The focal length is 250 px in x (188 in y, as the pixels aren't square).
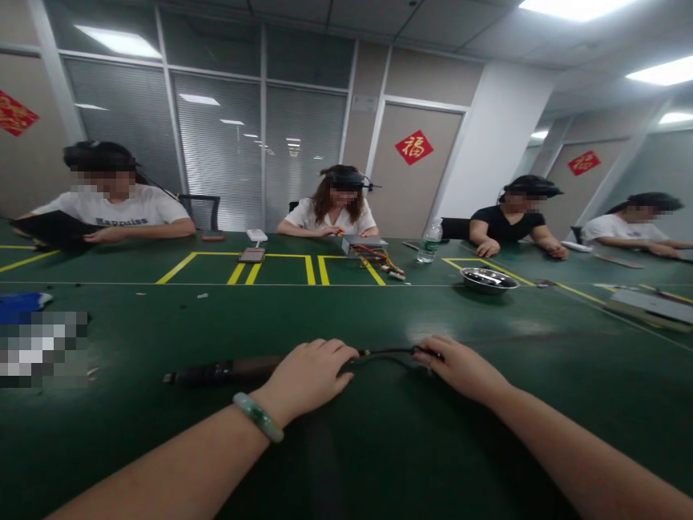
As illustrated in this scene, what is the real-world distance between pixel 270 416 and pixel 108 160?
1.280 meters

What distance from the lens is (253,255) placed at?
2.779ft

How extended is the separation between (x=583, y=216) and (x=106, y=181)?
586.2 centimetres

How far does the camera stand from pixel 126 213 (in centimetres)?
100.8

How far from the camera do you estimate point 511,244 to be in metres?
1.576

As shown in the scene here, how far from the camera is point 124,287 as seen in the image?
599 millimetres

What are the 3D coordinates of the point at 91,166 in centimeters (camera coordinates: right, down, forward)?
(-95.2, -46.5, 84.5)

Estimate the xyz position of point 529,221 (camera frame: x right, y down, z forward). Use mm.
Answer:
(1145, -331, 1604)

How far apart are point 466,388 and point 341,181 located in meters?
1.042

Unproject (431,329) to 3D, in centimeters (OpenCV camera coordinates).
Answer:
(23.2, 25.1, 71.5)

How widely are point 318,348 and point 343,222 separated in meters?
1.039

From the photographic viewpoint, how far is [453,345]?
1.354 feet

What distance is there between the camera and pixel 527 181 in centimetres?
135.1

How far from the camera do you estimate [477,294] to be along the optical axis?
0.788m

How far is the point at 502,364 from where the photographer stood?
73.4 cm

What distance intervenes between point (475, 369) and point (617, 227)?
2.486 m

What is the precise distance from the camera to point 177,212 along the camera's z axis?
106.3 cm
